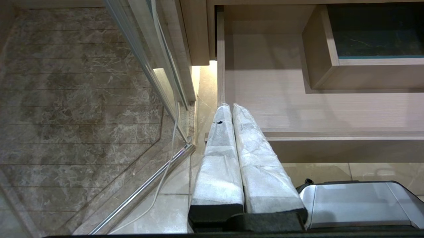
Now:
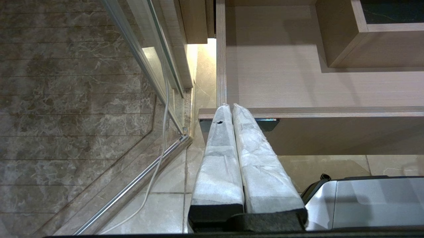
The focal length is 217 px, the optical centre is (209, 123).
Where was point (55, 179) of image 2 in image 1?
[76, 182]
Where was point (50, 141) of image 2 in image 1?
[70, 148]
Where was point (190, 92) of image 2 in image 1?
[193, 105]
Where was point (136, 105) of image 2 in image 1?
[145, 116]
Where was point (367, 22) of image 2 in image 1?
[339, 57]
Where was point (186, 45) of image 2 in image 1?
[190, 66]
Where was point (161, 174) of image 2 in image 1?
[168, 177]
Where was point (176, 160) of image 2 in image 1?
[181, 165]
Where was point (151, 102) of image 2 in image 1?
[159, 114]
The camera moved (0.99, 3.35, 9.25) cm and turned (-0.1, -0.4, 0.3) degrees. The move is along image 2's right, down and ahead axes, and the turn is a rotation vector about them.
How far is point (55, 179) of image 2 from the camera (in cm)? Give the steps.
Same point in image 1: (76, 182)
Lens distortion: small
Corrected for the turn = (76, 182) rotated by (0.1, 0.4, -0.3) degrees = (78, 182)
Disparity in x = 78 - 55 = 23 px
Pixels from centre = 78 - 209 = -131 px
Depth = (focal length × move right - pixels from centre × move ahead) / disparity = (217 × 0.99 - (-131) × 9.25) / 23 = (214.83 - (-1211.75)) / 23 = 1426.58 / 23 = 62.0 cm
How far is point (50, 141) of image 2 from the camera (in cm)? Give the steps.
Same point in image 1: (70, 148)
Lens distortion: small
Corrected for the turn = (70, 148) rotated by (0.1, 0.4, -0.3) degrees = (72, 148)
Disparity in x = 72 - 50 = 22 px
Pixels from centre = 72 - 209 = -137 px
Depth = (focal length × move right - pixels from centre × move ahead) / disparity = (217 × 0.99 - (-137) × 9.25) / 22 = (214.83 - (-1267.25)) / 22 = 1482.08 / 22 = 67.4 cm
